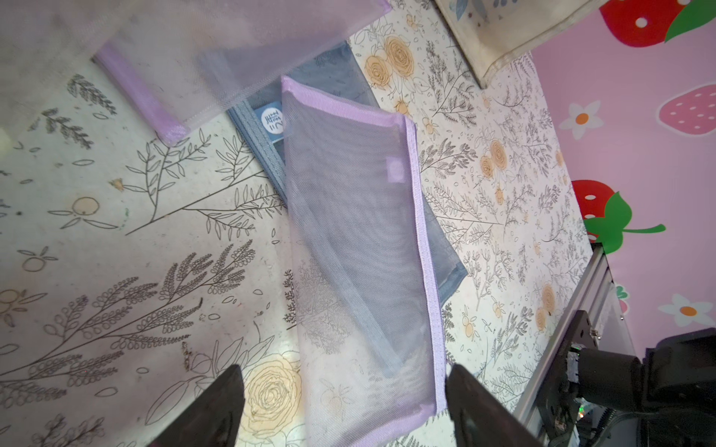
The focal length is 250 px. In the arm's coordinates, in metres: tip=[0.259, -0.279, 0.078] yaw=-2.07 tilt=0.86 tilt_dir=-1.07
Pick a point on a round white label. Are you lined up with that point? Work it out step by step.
Round white label: at (272, 117)
Spot straight below the gripper: (290, 344)
Offset right in the image ≈ -0.021 m
Offset up in the image ≈ 0.133 m
Image right, in the arm's axes = (cos(yaw), sin(yaw)) = (cos(-2.07), sin(-2.07)) = (-0.479, -0.878)
Image up, in the arm's axes = (-sin(yaw), cos(yaw)) = (0.878, -0.479)
Move = offset right × image right + offset up × image up = -0.021 × (-0.479, -0.878) + 0.133 × (0.878, -0.479) = (0.127, -0.045) m
New position = tip + move = (0.259, -0.279) + (0.127, -0.045) = (0.386, -0.324) m
Distance to move = √(0.127² + (-0.045)²) = 0.135 m
Lined up (within 0.02 m)? 0.135 ≥ 0.02, so no
